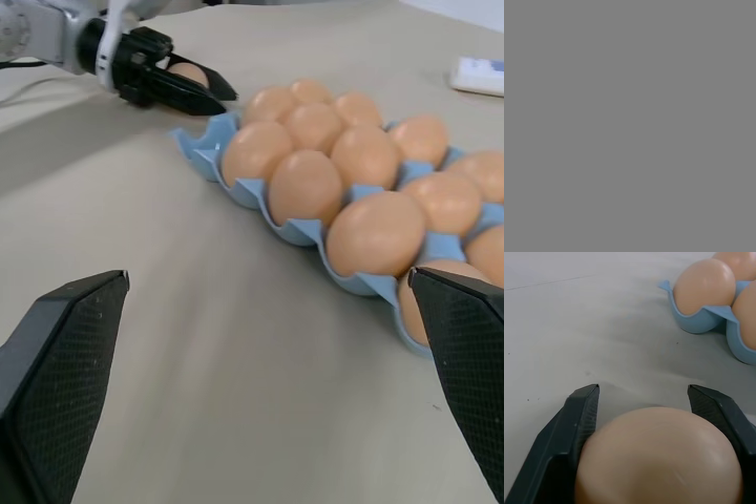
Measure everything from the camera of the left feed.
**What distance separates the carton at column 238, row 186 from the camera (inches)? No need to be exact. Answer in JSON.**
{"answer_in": 10}

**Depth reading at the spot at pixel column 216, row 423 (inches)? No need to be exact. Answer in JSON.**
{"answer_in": 7}

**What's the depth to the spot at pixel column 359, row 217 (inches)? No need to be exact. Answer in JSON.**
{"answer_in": 8}

